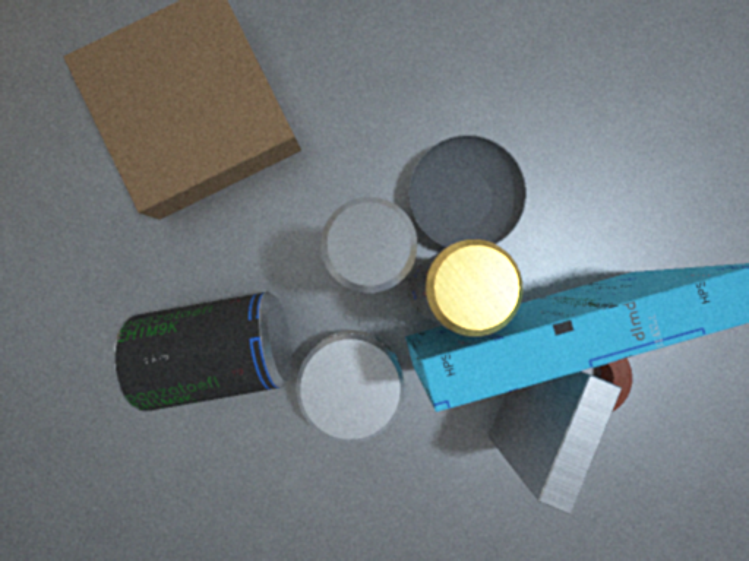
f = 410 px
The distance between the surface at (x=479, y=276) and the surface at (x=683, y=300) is 119 millimetres.
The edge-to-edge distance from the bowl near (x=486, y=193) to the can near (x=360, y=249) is 21 millimetres.
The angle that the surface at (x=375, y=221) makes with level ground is 0°.
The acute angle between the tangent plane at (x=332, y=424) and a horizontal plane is 0°.
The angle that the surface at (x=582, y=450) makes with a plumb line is 90°.
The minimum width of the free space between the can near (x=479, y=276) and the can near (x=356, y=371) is 38 millimetres.
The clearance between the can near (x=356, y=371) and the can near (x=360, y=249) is 34 millimetres.
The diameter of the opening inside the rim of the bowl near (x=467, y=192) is 93 millimetres.
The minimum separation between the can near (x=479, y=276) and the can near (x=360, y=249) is 9 millimetres.
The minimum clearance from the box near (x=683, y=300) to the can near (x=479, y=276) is 5 millimetres.
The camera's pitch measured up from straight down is 1°.
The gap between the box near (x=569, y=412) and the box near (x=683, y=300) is 8 millimetres.
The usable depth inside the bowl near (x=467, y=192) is 21 millimetres.
